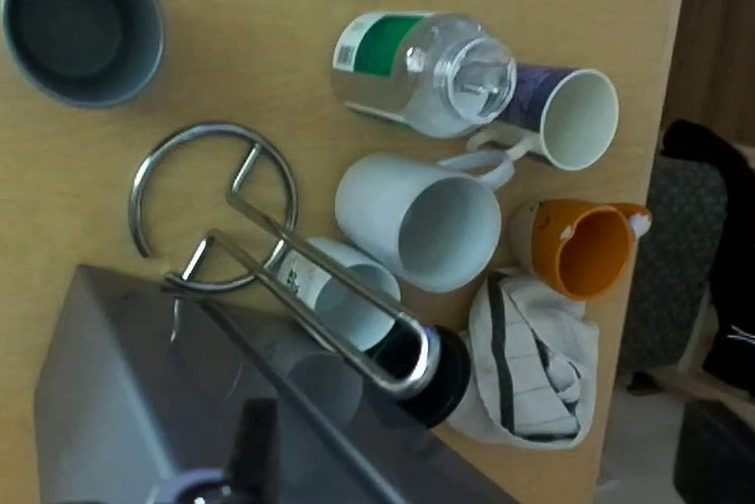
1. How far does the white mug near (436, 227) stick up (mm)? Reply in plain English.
Its top is 123 mm up.
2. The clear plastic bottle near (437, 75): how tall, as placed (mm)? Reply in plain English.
I'd say 155 mm.
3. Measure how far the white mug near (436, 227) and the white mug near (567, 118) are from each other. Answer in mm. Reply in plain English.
Close to 148 mm.
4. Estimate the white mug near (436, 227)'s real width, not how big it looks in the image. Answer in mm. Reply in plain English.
I'd say 92 mm.
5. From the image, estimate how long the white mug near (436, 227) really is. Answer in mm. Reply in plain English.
I make the white mug near (436, 227) about 130 mm.
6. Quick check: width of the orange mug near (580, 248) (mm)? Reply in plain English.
About 106 mm, judging by the image.
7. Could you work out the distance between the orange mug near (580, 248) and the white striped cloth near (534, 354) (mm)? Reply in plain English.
108 mm
